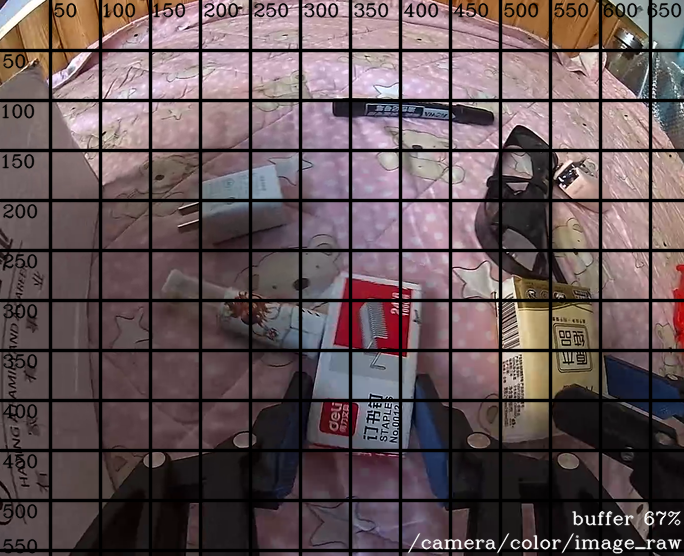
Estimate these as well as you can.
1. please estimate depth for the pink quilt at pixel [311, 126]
199 mm
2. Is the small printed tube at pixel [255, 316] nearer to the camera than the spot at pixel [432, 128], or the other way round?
the small printed tube at pixel [255, 316]
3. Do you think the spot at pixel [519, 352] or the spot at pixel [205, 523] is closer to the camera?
the spot at pixel [205, 523]
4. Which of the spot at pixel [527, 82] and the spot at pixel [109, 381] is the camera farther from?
the spot at pixel [527, 82]
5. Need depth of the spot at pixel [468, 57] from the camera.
310 mm
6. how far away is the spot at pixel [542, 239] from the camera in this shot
140 mm
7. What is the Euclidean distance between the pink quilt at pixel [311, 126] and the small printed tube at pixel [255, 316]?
143 mm
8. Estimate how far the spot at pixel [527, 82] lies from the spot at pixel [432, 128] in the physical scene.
246 mm
